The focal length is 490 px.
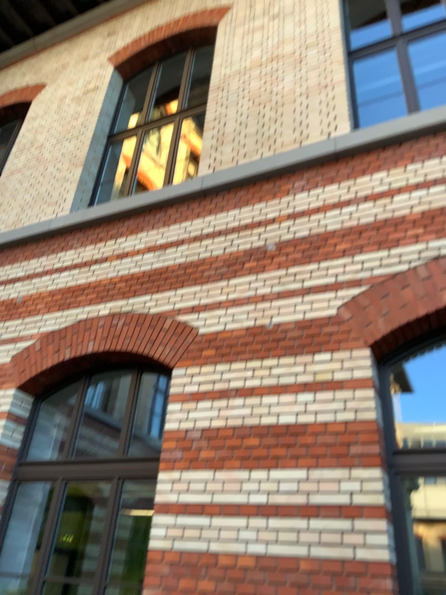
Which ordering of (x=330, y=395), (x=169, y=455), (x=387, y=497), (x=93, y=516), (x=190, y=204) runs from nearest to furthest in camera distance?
(x=387, y=497) → (x=330, y=395) → (x=169, y=455) → (x=93, y=516) → (x=190, y=204)

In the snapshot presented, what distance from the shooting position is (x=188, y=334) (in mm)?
4031

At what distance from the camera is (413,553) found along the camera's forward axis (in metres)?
2.68

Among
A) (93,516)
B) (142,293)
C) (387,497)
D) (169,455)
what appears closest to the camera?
(387,497)

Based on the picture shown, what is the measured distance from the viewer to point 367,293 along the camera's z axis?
3525mm

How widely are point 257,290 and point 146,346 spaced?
1081 mm

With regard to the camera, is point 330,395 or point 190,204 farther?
point 190,204

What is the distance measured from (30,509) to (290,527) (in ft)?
7.99

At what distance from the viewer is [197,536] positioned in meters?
3.13

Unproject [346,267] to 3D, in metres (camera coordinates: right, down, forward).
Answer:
(0.94, -0.18, 3.72)

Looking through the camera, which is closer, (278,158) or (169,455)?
(169,455)

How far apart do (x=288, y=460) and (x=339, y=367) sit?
0.71m

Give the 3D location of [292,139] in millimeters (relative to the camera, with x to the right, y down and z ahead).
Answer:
(688, -1479, 4773)

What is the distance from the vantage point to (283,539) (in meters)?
2.92

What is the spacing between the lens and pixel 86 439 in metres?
4.30

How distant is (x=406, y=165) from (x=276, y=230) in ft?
3.80

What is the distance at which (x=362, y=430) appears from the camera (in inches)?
122

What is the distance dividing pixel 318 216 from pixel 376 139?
0.83m

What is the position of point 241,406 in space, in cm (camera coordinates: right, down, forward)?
(14, 82, 349)

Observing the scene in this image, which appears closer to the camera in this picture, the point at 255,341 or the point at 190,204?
the point at 255,341

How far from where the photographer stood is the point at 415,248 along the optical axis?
3547mm

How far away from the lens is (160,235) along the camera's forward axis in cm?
483

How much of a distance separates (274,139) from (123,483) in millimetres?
3421
